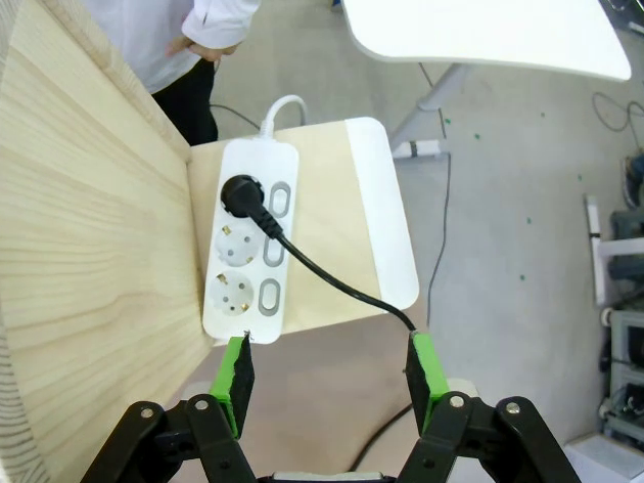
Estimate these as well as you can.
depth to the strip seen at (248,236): 310 millimeters
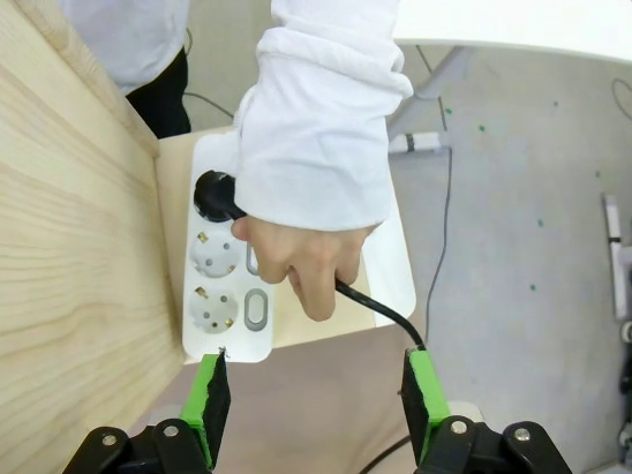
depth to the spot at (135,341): 223 millimeters
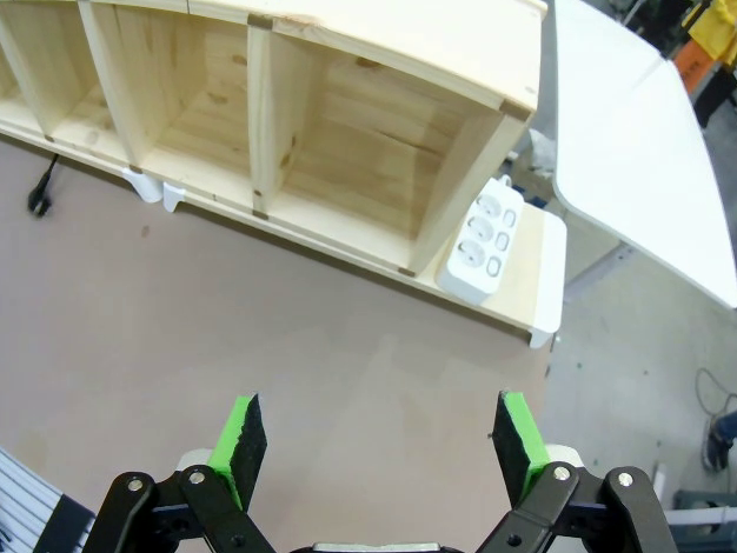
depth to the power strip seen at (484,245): 513 millimeters
